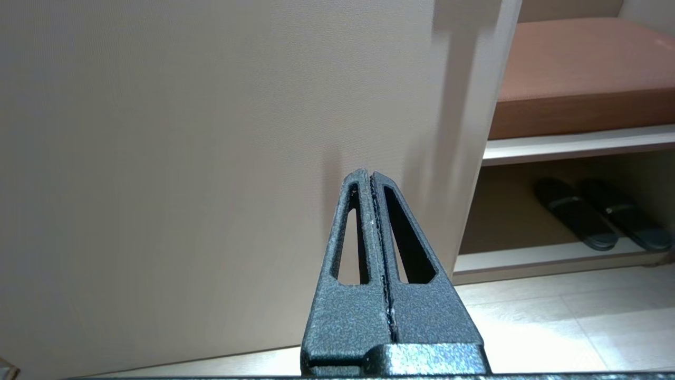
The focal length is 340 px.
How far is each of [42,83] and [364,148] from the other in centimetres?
38.7

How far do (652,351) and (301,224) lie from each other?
86.2cm

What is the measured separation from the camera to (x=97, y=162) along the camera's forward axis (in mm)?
452

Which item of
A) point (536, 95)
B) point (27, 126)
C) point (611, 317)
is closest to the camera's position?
point (27, 126)

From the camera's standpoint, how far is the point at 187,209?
52.1 cm

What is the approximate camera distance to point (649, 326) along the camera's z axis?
0.819 meters

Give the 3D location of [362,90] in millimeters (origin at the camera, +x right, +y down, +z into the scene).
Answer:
(30, -129, 432)

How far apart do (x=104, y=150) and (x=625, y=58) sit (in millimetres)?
989

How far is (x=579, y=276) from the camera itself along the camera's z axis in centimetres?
92.1

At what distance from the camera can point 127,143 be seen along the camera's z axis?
1.442ft

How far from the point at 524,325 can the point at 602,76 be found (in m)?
0.577

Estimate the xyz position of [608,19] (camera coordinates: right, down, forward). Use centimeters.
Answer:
(73.8, -47.4, 93.1)

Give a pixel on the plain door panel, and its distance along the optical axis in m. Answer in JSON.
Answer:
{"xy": [184, 132], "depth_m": 0.439}

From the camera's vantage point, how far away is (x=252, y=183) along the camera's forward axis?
1.651ft

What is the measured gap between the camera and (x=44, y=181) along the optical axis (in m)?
0.461

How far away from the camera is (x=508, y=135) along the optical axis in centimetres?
67.6

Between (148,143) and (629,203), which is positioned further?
(629,203)

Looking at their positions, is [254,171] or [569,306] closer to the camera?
[254,171]
